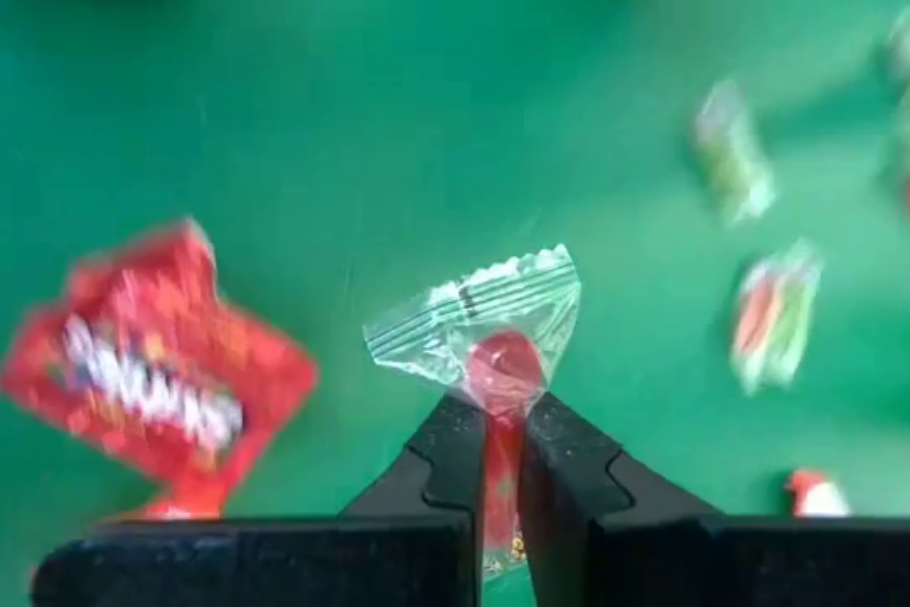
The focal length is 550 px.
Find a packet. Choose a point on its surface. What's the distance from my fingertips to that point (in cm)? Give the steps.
Where the fingertips would meet: pixel (498, 404), depth ≈ 11.0 cm
Packet: pixel (777, 289), depth ≈ 32.5 cm
Ahead = object depth - fingertip depth = 32.5 - 11.0 = 21.5 cm
Right of the fingertips ≈ 18.7 cm
Down from the fingertips ≈ -3.1 cm
Total distance = √(ahead² + right² + down²) = √(21.5² + 18.7² + (-3.1)²) = 28.7 cm
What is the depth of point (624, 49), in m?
0.282
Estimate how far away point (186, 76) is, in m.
0.186
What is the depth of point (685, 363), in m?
0.293
